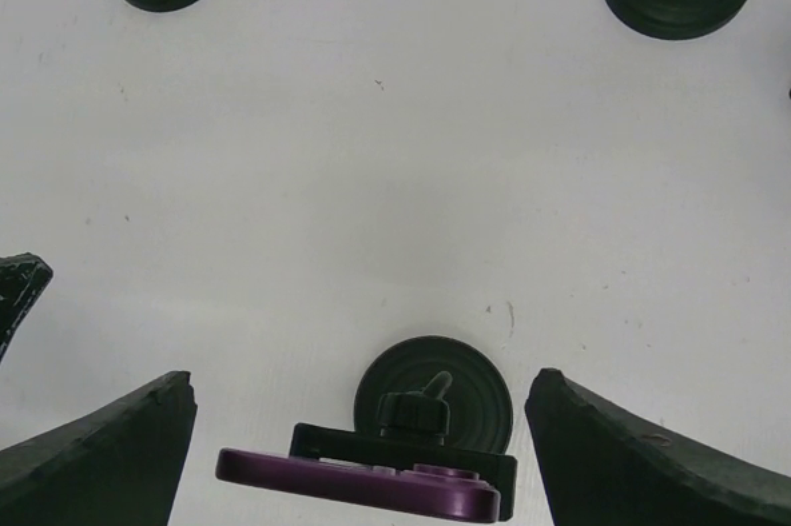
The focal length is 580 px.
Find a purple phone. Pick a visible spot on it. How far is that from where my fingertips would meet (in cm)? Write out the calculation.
Where the fingertips would meet: at (361, 383), depth ~ 14.9 cm
Purple phone: at (430, 490), depth ~ 13.2 cm
Ahead = object depth - fingertip depth = 13.2 - 14.9 = -1.7 cm
Right of the fingertips ~ 1.6 cm
Down from the fingertips ~ 2.2 cm
Distance = sqrt(ahead**2 + right**2 + down**2) = sqrt((-1.7)**2 + 1.6**2 + 2.2**2) = 3.2 cm
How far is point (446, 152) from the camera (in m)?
0.45
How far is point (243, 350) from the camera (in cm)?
44.4
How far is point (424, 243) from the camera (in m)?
0.44
